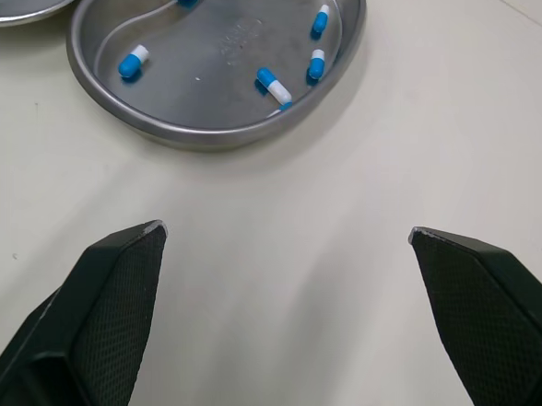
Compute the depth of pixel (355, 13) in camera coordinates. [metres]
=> 0.214 m
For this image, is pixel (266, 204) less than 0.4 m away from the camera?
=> Yes
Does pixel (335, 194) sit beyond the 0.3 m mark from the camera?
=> No
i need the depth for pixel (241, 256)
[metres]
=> 0.161 m
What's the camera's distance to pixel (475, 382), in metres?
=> 0.073 m
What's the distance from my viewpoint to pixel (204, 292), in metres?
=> 0.151 m
